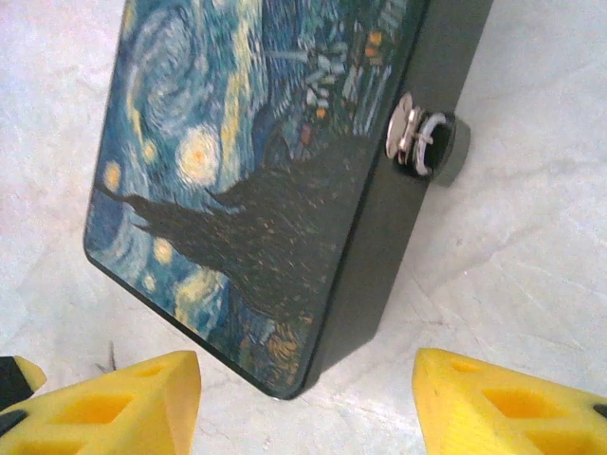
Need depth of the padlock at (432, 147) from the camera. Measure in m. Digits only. 0.163
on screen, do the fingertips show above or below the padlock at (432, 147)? below
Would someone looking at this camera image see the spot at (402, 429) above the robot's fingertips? no
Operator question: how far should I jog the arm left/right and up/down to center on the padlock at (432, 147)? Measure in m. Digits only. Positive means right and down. 0.056, -0.033
